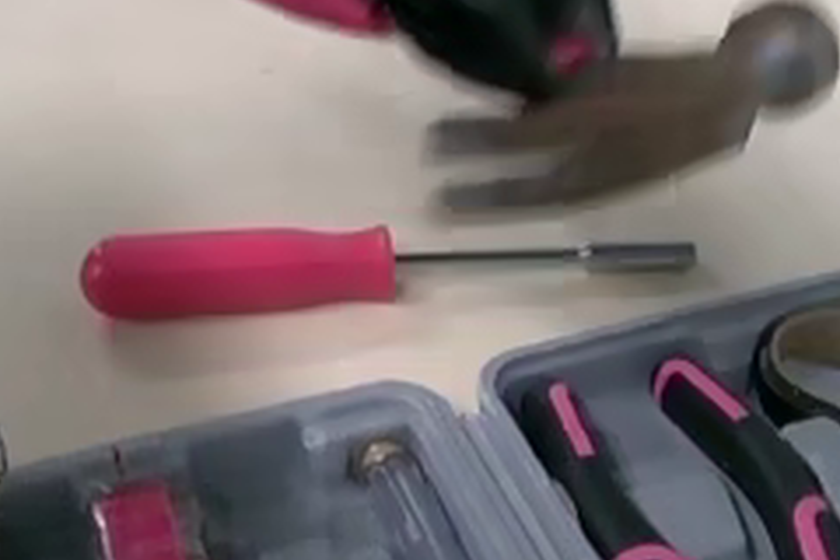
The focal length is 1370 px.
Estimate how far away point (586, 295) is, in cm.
37.9
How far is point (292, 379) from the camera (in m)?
0.359
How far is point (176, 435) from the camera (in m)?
0.315
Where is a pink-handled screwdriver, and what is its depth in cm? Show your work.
Pixel: (218, 271)
Edge pixels: (81, 282), (693, 246)
Span in the image = sqrt((693 - 81)^2 + (282 - 246)^2) = 613 px
True span ≈ 17.0 cm
Distance from the camera = focal length * true span / span in the image = 1370 * 17.0 / 613 = 38.0 cm
